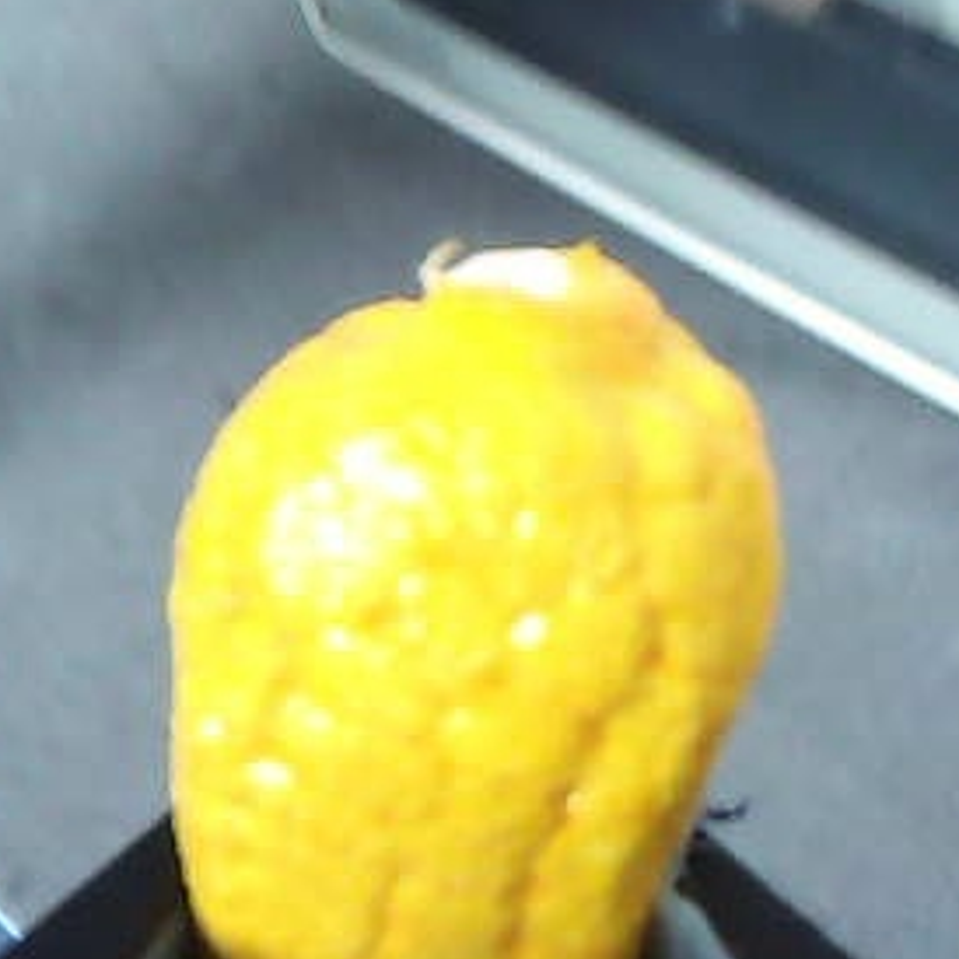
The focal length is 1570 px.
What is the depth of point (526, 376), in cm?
9.2
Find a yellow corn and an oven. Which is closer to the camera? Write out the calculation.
Yellow corn: pixel (470, 649), depth ≈ 8.9 cm
Oven: pixel (925, 89), depth ≈ 31.9 cm
Compare the depths: 8.9 < 31.9
Closer: yellow corn
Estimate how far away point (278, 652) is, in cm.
9.2
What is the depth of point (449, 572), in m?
0.09
